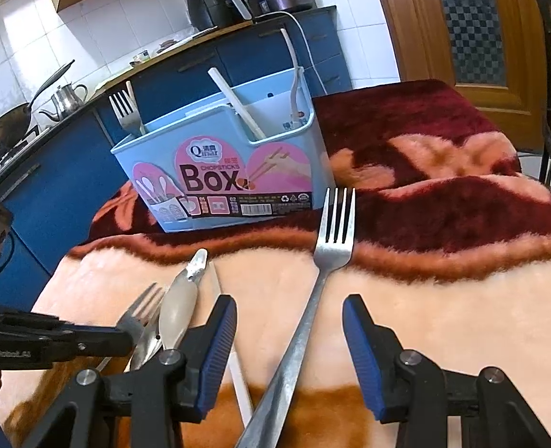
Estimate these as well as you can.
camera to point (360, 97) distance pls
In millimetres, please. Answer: 417 mm
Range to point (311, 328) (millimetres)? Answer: 155 mm
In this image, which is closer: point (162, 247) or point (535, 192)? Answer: point (535, 192)
